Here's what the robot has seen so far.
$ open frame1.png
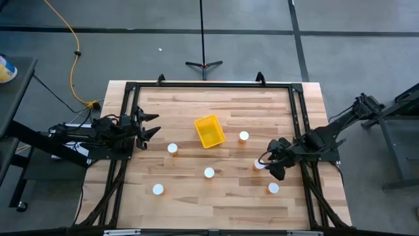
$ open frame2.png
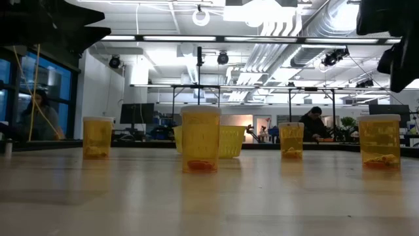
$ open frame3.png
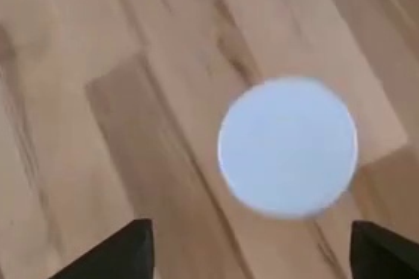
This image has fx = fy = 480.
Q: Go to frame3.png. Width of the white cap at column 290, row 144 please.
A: About 44 mm.
